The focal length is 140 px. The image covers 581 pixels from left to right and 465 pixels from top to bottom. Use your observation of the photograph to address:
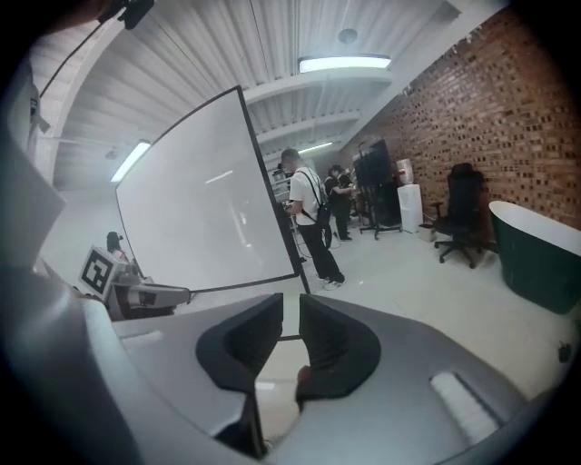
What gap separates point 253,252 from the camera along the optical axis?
571 mm

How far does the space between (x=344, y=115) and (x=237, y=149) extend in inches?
140.98

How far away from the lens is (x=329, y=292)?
1466mm

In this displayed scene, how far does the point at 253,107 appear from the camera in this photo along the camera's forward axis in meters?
1.89

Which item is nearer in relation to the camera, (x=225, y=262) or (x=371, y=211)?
(x=225, y=262)

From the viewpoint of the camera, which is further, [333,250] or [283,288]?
[333,250]

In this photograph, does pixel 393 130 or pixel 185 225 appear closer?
pixel 185 225

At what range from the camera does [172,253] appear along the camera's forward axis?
2.054ft

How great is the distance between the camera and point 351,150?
3.73m

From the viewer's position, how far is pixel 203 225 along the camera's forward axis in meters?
0.57

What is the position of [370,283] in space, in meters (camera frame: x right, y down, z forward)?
(0.884, 0.614, 1.346)

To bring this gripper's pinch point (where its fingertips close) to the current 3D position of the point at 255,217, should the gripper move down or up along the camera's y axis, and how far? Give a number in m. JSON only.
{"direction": "up", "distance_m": 0.097}

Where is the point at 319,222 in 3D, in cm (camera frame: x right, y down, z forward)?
(28.1, -6.6, 136.7)

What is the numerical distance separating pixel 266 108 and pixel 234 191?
2.52m

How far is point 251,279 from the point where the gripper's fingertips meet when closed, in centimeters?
56.0

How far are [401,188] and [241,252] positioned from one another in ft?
8.61

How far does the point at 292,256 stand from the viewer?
0.56 m

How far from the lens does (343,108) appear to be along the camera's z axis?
2.48m

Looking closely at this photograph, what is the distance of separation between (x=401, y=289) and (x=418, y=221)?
1.53 m

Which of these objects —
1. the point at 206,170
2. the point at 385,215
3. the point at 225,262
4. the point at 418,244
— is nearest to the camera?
the point at 206,170

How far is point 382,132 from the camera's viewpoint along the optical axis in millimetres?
2199

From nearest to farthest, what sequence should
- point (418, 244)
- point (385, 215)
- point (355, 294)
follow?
point (355, 294), point (418, 244), point (385, 215)

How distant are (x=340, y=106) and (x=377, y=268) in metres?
3.36

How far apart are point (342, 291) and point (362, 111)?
3827mm

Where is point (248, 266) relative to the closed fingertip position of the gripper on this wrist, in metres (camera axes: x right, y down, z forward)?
(-0.185, 0.117, 0.483)

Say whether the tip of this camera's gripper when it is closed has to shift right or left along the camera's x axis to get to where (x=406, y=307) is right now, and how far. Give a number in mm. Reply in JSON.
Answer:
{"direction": "right", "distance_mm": 994}

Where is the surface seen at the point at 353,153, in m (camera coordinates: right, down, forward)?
(1.896, -2.299, 3.675)
